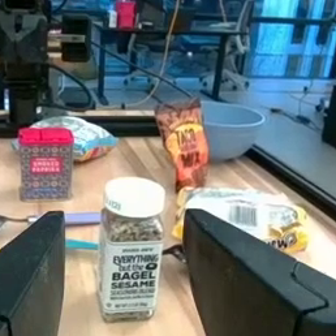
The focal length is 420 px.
Along the viewing direction, how far away is point (5, 133)? Answer in a sentence. The depth is 706 mm.
Of the two, point (119, 78) and the white-capped sesame jar at pixel (134, 249), which is closest to the camera? Answer in a sentence. That's the white-capped sesame jar at pixel (134, 249).
Quick one: depth of point (241, 161)? Tell me briefly. Roughly 711 mm.
How far away does point (199, 120) sit from the point where this was shot? Tell me briefly. Roughly 583 mm from the viewpoint.
